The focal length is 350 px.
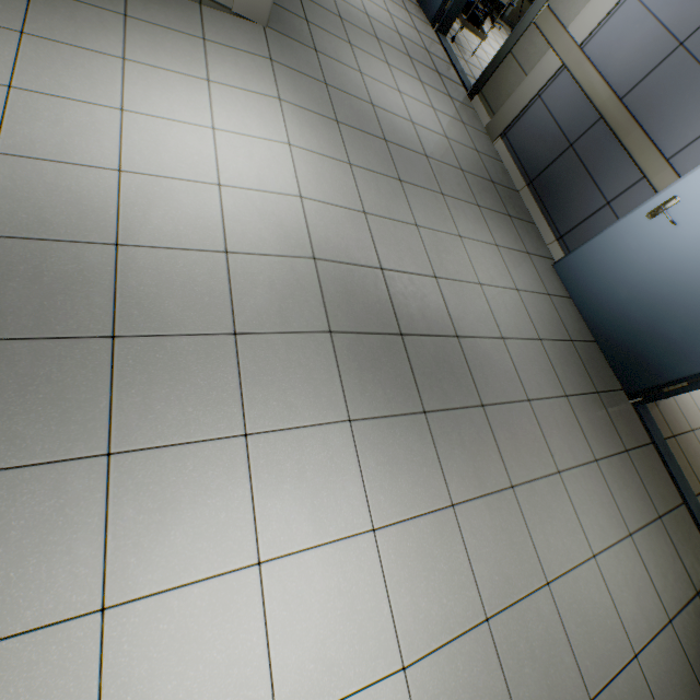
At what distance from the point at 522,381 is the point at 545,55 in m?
3.89

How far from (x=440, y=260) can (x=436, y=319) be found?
61cm

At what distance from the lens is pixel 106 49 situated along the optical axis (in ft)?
7.30

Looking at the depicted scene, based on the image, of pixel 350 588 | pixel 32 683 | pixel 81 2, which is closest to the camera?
pixel 32 683

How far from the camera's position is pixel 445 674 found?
1449 millimetres

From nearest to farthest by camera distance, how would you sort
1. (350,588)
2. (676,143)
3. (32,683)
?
(32,683) < (350,588) < (676,143)

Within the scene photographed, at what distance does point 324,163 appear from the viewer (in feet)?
8.48

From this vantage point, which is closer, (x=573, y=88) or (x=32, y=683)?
(x=32, y=683)

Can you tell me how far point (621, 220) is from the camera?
10.3 ft

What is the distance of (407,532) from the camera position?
1.64m

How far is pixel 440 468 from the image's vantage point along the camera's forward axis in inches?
74.3

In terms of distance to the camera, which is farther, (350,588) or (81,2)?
(81,2)

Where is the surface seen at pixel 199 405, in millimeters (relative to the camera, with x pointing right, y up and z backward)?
(-655, -240, -1523)

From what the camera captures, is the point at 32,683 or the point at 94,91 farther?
the point at 94,91

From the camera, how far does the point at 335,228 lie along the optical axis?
7.64 feet

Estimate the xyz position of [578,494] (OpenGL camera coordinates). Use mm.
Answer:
(1519, -966, -2332)

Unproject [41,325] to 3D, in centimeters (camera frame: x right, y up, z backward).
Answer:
(-126, 10, -143)

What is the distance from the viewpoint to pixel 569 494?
2.29m

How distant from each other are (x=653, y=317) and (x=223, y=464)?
11.7ft

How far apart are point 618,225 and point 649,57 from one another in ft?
5.04

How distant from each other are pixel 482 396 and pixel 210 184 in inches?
84.4

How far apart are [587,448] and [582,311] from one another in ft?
4.89

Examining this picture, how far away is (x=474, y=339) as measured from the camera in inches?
99.4
